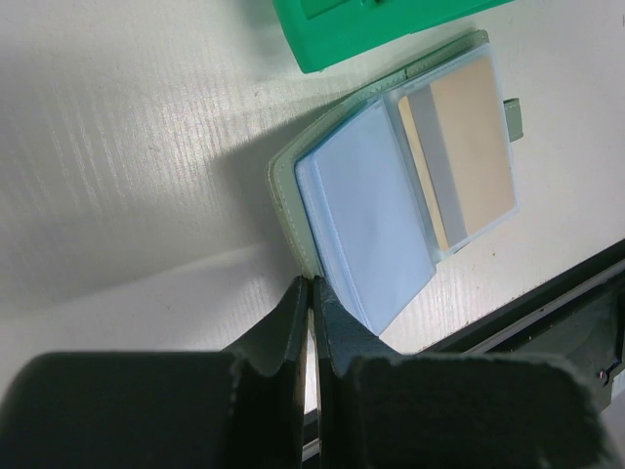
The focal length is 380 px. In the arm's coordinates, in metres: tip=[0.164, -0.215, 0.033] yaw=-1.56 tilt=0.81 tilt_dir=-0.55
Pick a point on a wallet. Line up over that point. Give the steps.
Wallet: pixel (400, 175)
Where the gripper would land: (284, 268)
Offset right in the image ≈ 0.052 m
Offset up in the image ≈ 0.039 m
Image right, in the arm's axes = (cos(yaw), sin(yaw)) = (cos(-1.56), sin(-1.56)) = (0.011, -1.000)
Image up, in the arm's axes = (-sin(yaw), cos(yaw)) = (1.000, 0.011)
Move = offset right * image right + offset up * image up = 0.052 * (0.011, -1.000) + 0.039 * (1.000, 0.011) = (0.040, -0.052) m
New position = tip + move = (0.164, -0.215) + (0.040, -0.052) = (0.204, -0.267) m
Distance to move = sqrt(0.040^2 + (-0.052)^2) = 0.066 m
Already lined up (within 0.02 m)? 0.066 >= 0.02, so no
